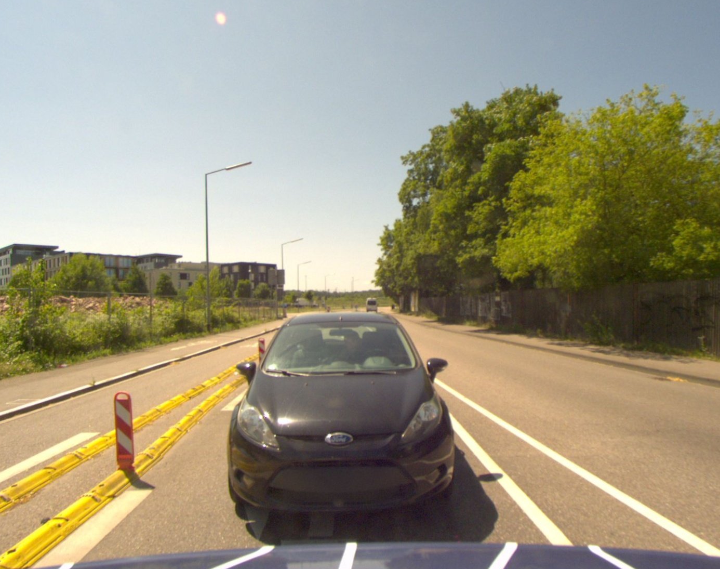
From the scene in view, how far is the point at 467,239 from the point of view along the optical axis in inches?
984

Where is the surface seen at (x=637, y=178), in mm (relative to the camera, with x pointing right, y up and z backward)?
(8242, 3117, -14321)

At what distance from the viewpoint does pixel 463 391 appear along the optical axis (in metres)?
8.84

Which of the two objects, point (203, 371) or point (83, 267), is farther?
point (83, 267)

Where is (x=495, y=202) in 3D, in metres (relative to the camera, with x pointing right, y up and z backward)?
(6.32, 3.76, -22.32)

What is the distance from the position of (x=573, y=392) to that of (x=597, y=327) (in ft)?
30.3

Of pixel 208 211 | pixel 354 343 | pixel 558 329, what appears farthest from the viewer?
pixel 208 211

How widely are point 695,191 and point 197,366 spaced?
1501 centimetres

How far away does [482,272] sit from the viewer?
27862 millimetres

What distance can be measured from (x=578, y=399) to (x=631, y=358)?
6193 millimetres

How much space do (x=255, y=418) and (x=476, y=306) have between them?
1100 inches

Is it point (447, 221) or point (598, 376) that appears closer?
point (598, 376)

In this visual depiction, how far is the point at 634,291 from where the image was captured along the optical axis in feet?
49.7

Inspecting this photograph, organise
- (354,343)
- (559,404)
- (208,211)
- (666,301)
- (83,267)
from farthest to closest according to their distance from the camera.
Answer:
(83,267), (208,211), (666,301), (559,404), (354,343)

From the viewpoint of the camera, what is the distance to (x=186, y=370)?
12377 millimetres

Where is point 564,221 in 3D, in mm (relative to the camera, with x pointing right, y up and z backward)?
(6549, 1979, -15333)

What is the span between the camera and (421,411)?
134 inches

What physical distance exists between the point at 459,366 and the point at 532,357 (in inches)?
144

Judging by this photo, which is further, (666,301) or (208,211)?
(208,211)

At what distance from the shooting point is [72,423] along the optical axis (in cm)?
681

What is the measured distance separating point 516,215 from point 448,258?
5582mm

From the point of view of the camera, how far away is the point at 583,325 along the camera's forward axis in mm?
16593

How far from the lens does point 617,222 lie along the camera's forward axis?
1467cm
